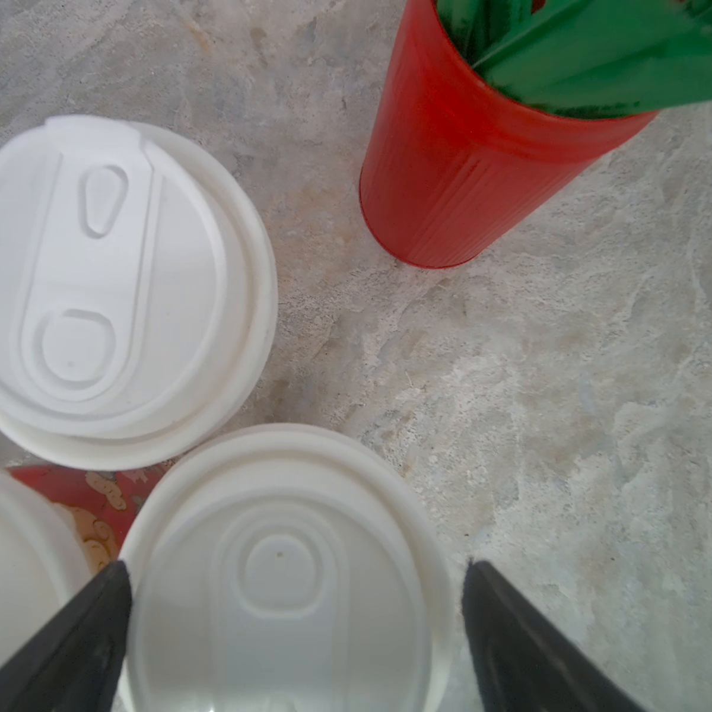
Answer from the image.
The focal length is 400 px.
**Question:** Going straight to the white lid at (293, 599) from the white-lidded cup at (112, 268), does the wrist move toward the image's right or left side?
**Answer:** Right.

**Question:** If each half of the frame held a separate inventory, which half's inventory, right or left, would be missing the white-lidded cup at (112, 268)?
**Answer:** Right.

